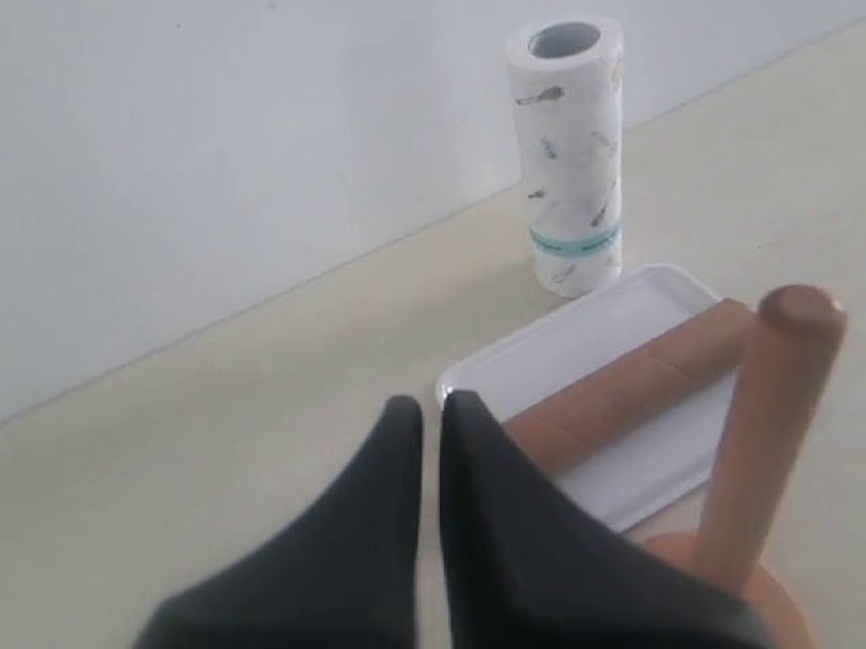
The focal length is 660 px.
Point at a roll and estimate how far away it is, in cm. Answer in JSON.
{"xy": [563, 61], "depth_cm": 46.2}
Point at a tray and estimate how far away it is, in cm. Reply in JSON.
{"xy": [647, 469], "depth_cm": 50.6}
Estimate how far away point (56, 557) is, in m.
0.559
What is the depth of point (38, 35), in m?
0.487
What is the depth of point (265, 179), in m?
0.634
